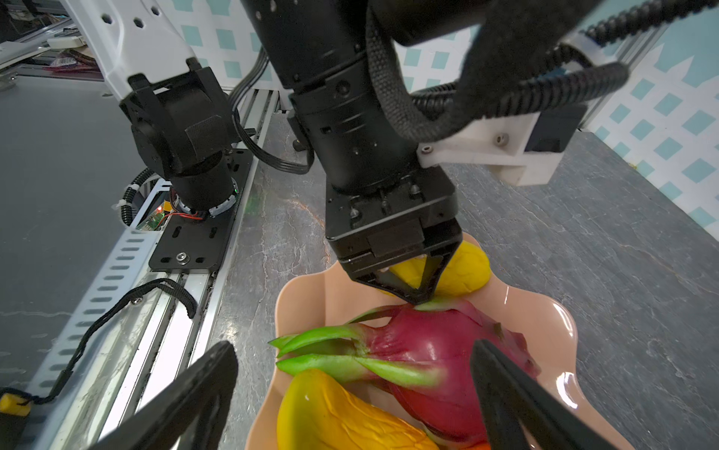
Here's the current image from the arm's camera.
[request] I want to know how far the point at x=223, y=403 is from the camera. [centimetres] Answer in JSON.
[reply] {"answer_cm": 8.5}
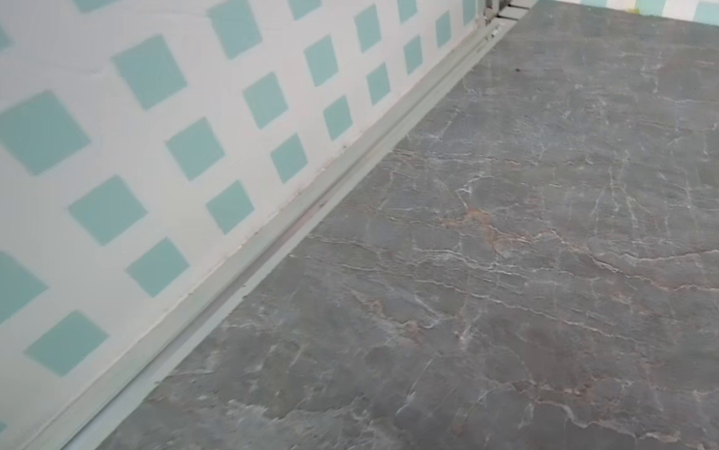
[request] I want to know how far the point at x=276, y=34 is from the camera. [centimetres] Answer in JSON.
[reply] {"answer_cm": 31.9}
